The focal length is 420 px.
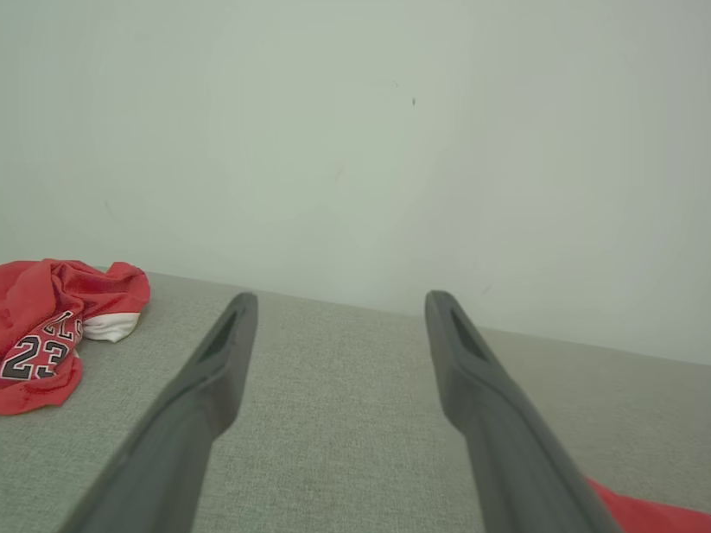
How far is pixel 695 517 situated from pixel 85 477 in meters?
0.36

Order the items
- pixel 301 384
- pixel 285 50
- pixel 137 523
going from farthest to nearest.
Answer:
pixel 285 50
pixel 301 384
pixel 137 523

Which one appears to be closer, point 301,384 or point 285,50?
point 301,384

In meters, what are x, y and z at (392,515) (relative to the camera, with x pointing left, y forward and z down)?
(-0.022, 0.233, 0.145)

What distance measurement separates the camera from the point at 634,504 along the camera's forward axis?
0.826 feet

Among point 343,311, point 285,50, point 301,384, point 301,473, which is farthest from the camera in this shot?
point 285,50

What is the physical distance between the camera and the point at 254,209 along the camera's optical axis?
612 mm

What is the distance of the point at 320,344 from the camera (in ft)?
1.27

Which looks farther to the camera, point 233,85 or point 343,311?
point 233,85

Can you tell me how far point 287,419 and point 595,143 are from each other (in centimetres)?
57.9

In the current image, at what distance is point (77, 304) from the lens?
30.7 cm

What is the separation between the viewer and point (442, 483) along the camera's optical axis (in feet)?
0.85

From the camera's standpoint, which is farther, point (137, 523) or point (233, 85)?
point (233, 85)

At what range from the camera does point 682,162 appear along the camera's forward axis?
0.63 m

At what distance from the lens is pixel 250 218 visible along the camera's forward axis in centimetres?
61.5

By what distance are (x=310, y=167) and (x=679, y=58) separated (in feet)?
1.71

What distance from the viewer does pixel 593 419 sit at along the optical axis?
360 mm

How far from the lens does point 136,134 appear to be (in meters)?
0.57

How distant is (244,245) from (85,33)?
1.115 ft

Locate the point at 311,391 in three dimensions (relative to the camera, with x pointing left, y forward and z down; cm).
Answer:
(3.4, 31.7, 9.7)

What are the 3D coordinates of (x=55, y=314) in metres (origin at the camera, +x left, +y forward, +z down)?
(0.228, 0.302, 0.036)

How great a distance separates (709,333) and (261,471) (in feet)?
2.68

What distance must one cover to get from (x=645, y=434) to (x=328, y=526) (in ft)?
0.98
